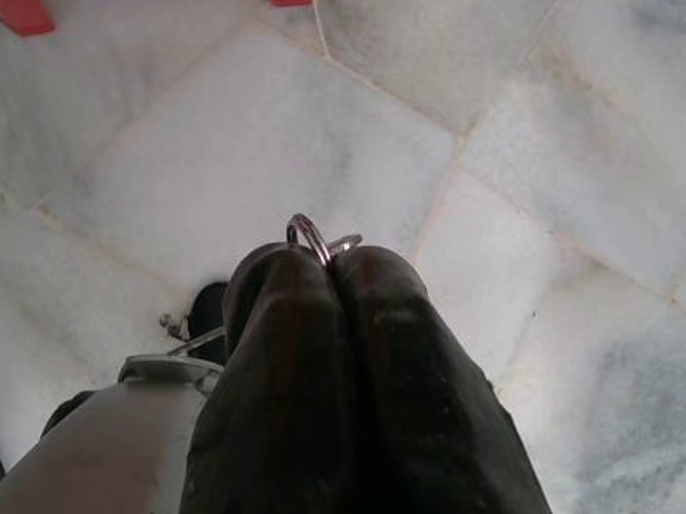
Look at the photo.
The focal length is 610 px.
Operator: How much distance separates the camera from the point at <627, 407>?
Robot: Roughly 67.6 cm.
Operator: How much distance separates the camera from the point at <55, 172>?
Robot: Roughly 60.1 cm.
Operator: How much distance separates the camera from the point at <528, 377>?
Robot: Roughly 66.3 cm.
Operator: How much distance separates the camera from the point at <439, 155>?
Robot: Roughly 63.9 cm.
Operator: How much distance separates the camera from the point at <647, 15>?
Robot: Roughly 65.5 cm.
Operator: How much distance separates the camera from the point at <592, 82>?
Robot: Roughly 65.3 cm.
